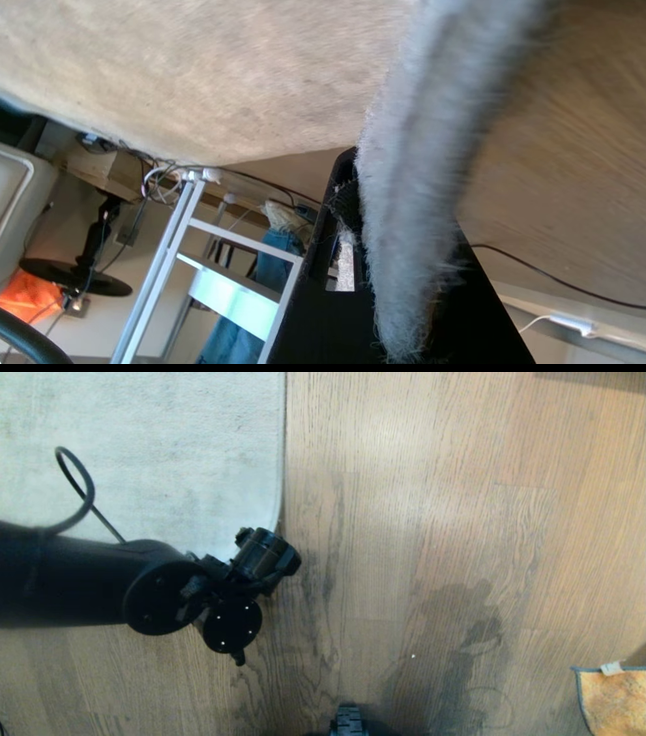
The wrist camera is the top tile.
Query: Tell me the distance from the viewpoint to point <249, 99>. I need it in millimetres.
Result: 463 millimetres
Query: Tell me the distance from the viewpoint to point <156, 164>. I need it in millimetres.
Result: 1514 millimetres
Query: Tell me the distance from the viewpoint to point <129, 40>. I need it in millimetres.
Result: 426 millimetres
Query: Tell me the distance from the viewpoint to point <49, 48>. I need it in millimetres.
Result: 569 millimetres
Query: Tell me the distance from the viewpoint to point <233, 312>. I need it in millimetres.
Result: 1507 millimetres
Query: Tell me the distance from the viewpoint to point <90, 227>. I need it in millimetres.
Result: 1862 millimetres
